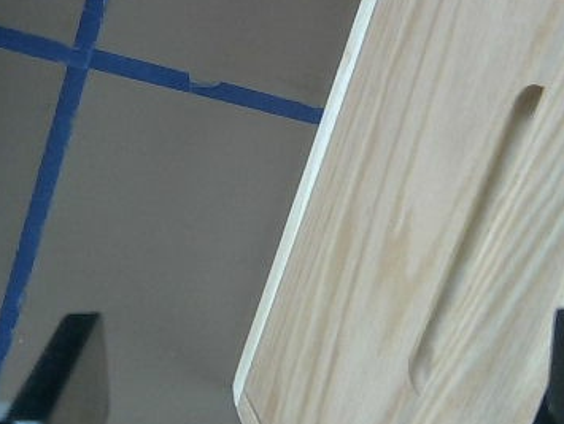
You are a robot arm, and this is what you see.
<question>If I'm looking through this camera, how far away is pixel x=556, y=402, in cm? Reply in plain English.</question>
<answer>I'd say 14.6 cm.</answer>
<question>If I'm looking through this camera, how far away is pixel x=353, y=245, in cm? Reply in plain English.</question>
<answer>I'd say 34.6 cm.</answer>
<question>If I'm looking through this camera, how far away is pixel x=456, y=404, in cm? Reply in plain English.</question>
<answer>I'd say 26.2 cm.</answer>
<question>If I'm looking through this camera, how far away is pixel x=183, y=410, in cm? Reply in plain English.</question>
<answer>I'd say 44.0 cm.</answer>
<question>If I'm looking through this camera, how far away is pixel x=24, y=192, in cm? Reply in plain English.</question>
<answer>I'd say 36.2 cm.</answer>
